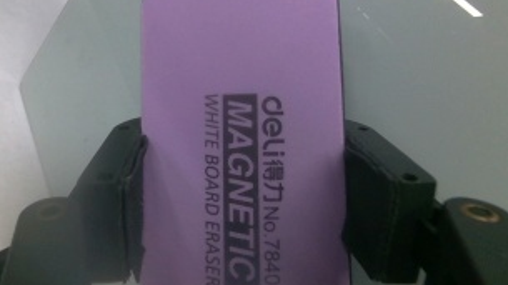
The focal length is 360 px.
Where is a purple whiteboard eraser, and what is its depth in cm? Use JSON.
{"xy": [247, 259], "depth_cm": 8.5}
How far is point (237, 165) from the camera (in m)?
0.087
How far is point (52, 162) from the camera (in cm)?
21.2
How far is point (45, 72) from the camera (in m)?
0.223
